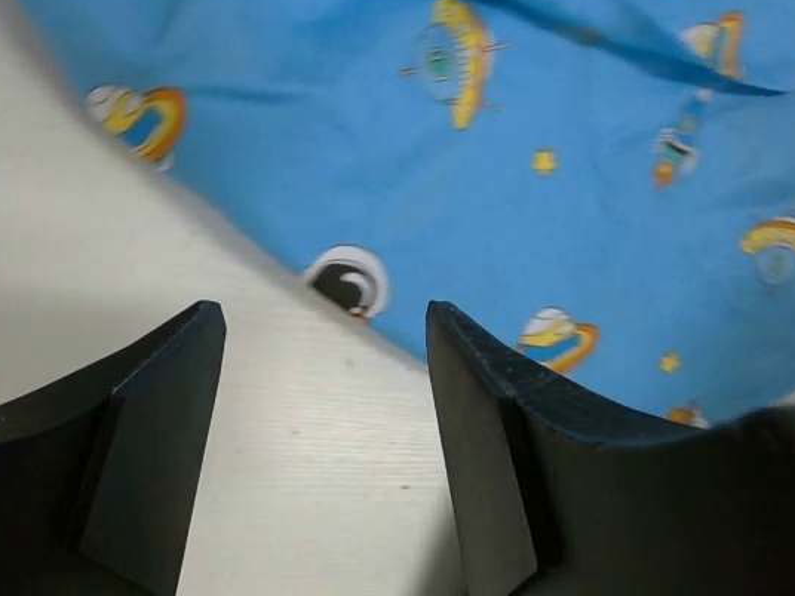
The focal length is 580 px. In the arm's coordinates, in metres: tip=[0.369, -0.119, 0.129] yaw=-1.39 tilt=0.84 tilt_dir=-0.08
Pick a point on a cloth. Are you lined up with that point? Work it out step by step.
Cloth: at (439, 100)
Going straight down, the gripper lands at: (264, 266)
Gap right in the image ≈ 0.077 m
Gap up in the image ≈ 0.072 m
Image right, in the arm's axes = (cos(yaw), sin(yaw)) = (cos(-1.39), sin(-1.39)) = (0.180, -0.984)
Image up, in the arm's axes = (-sin(yaw), cos(yaw)) = (0.984, 0.180)
Move = gap right × image right + gap up × image up = 0.077 × (0.180, -0.984) + 0.072 × (0.984, 0.180) = (0.085, -0.063) m
Goal = tip + move = (0.369, -0.119) + (0.085, -0.063) = (0.454, -0.182) m
Length of the move = √(0.085² + (-0.063)²) = 0.106 m
Lined up (within 0.02 m)? 0.106 ≥ 0.02, so no
